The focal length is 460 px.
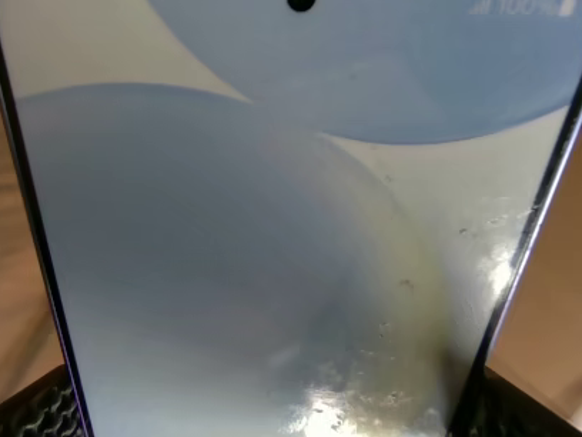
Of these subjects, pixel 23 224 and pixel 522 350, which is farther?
pixel 522 350

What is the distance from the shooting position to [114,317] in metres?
0.076

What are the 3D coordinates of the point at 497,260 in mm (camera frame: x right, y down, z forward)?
(31, 6, 73)

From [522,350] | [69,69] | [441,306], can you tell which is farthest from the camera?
[522,350]

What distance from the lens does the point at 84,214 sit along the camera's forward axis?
67mm

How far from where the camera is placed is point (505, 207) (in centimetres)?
7.0

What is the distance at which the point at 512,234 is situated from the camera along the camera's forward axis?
0.234 feet

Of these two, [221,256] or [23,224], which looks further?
[23,224]

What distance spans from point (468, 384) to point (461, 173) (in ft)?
0.143

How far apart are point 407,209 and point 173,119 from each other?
1.41 inches

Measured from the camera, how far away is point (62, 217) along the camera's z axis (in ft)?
0.219

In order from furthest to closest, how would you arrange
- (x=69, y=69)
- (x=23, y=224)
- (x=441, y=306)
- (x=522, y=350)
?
(x=522, y=350) > (x=23, y=224) > (x=441, y=306) > (x=69, y=69)

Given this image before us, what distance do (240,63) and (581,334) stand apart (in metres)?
0.962

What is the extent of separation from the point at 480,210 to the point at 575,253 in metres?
0.871

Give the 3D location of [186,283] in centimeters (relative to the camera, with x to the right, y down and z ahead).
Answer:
(-1.7, 1.0, 7.3)

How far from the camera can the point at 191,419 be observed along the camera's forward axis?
89 millimetres

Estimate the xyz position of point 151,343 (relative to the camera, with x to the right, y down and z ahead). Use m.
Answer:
(-0.024, 0.022, 0.079)

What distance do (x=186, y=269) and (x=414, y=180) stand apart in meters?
0.037

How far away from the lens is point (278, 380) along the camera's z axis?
0.278ft

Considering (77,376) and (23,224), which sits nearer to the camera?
(77,376)

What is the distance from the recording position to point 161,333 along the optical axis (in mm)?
78

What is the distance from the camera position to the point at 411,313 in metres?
0.078

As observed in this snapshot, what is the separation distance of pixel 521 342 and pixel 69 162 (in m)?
0.985
